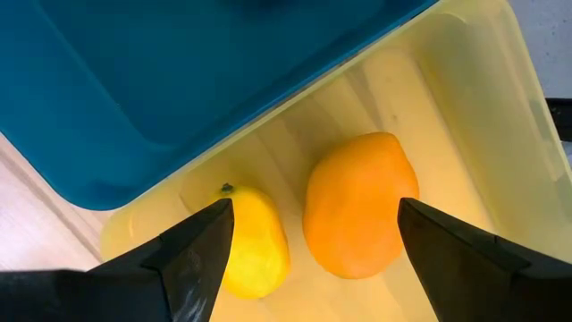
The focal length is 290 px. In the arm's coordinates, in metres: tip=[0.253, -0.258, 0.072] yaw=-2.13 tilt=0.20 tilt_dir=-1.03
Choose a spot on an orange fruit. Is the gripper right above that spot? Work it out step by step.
Orange fruit: at (362, 178)
Going straight down, the gripper lands at: (306, 190)
Offset right in the picture ≈ 0.024 m
Offset up in the picture ≈ 0.008 m
Picture right, in the arm's axes = (cos(yaw), sin(yaw)) = (cos(-2.13), sin(-2.13)) = (-0.531, -0.848)
Picture up, in the arm's axes = (-sin(yaw), cos(yaw)) = (0.848, -0.531)
Move = offset right × picture right + offset up × picture up = 0.024 × (-0.531, -0.848) + 0.008 × (0.848, -0.531) = (-0.006, -0.025) m
New position = tip + move = (0.253, -0.258) + (-0.006, -0.025) = (0.247, -0.283) m
Length of the move = √((-0.006)² + (-0.025)²) = 0.026 m
Lined up (within 0.02 m)? 0.026 ≥ 0.02, so no
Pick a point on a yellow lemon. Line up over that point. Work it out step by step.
Yellow lemon: at (256, 271)
Going straight down, the gripper lands at: (306, 190)
Offset right in the picture ≈ -0.025 m
Offset up in the picture ≈ -0.044 m
Picture right, in the arm's axes = (cos(yaw), sin(yaw)) = (cos(-2.13), sin(-2.13)) = (-0.531, -0.848)
Picture up, in the arm's axes = (-sin(yaw), cos(yaw)) = (0.848, -0.531)
Move = offset right × picture right + offset up × picture up = -0.025 × (-0.531, -0.848) + (-0.044) × (0.848, -0.531) = (-0.024, 0.045) m
New position = tip + move = (0.253, -0.258) + (-0.024, 0.045) = (0.229, -0.213) m
Length of the move = √((-0.024)² + 0.045²) = 0.051 m
Already lined up (within 0.02 m)? 0.051 ≥ 0.02, so no
